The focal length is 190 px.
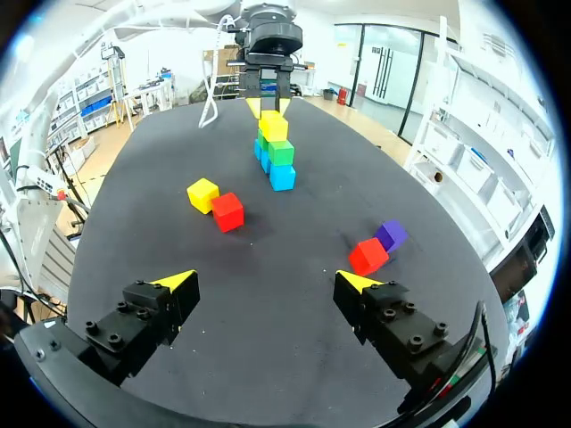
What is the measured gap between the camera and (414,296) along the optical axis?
16.0 centimetres

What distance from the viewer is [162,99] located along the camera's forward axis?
194.3 centimetres

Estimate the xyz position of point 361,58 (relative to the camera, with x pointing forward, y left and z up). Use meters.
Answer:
(2.634, -1.807, 3.084)

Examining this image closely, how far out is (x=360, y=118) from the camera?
3052 mm

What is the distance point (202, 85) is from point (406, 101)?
151.05 inches

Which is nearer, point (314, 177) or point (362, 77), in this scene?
point (314, 177)

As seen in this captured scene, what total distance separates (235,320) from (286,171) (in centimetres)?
20.0

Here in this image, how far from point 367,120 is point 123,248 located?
3.827 m

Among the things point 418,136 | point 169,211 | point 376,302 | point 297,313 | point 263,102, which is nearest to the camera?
point 376,302

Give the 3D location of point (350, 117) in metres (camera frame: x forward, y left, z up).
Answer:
(2.959, -1.393, 1.662)

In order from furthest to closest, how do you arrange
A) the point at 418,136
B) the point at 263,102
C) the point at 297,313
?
1. the point at 418,136
2. the point at 263,102
3. the point at 297,313

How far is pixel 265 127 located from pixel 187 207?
164 mm

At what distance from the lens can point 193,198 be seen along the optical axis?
0.750 ft

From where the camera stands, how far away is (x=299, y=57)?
3059 millimetres

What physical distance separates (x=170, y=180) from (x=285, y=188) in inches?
7.43

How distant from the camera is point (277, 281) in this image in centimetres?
17.8

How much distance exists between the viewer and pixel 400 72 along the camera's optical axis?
82.29 inches

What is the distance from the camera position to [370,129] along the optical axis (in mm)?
2635

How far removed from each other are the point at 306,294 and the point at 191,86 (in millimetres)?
4040

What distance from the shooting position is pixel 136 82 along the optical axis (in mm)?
2272

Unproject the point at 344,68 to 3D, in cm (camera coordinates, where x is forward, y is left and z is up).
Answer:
(318.6, -161.2, 318.5)

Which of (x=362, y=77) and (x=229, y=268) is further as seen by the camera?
(x=362, y=77)

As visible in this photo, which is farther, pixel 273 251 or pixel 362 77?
pixel 362 77
